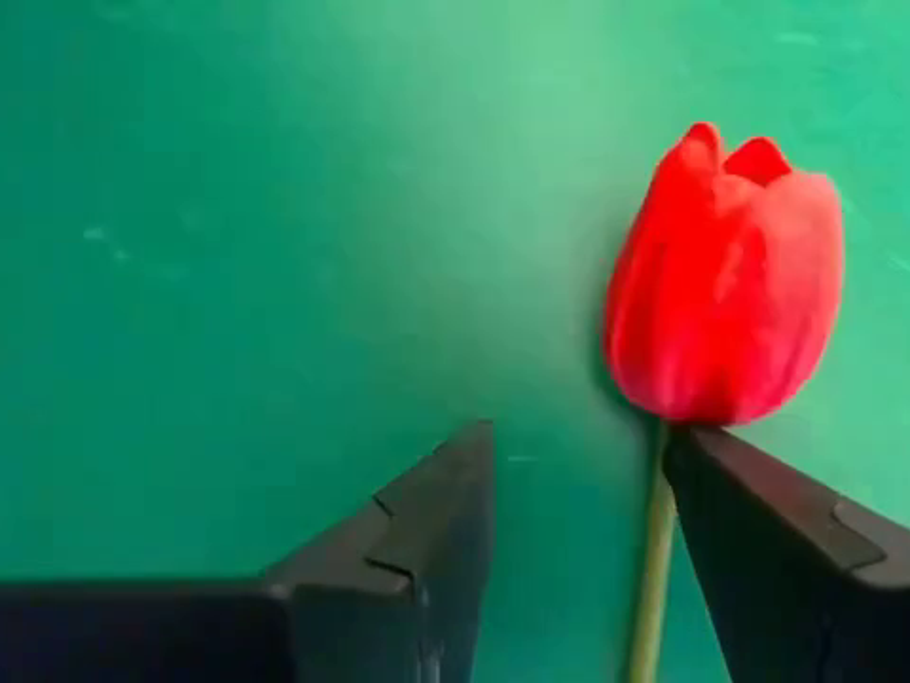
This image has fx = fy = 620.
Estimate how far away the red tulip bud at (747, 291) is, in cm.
9.6
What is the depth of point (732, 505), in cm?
8.3
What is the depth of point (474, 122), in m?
0.122
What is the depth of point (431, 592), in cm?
6.0
